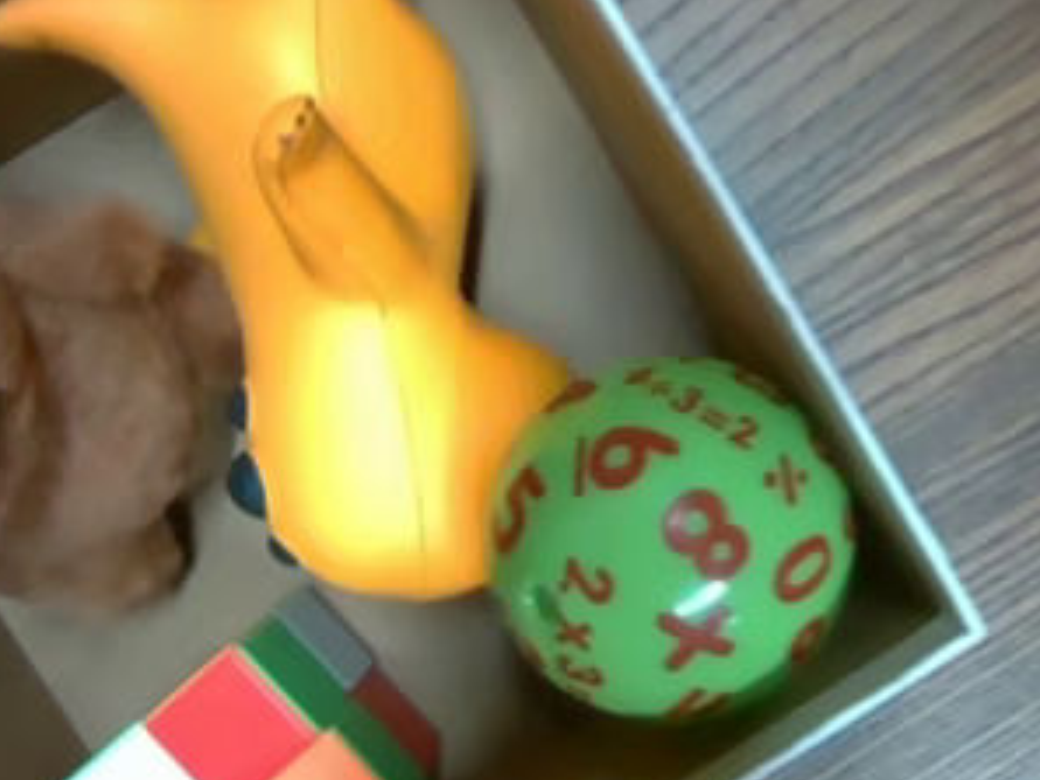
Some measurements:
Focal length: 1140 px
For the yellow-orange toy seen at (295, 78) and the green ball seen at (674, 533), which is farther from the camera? the yellow-orange toy
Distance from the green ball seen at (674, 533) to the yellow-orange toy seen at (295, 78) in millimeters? approx. 108 mm
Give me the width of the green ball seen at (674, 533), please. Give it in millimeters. approx. 59 mm
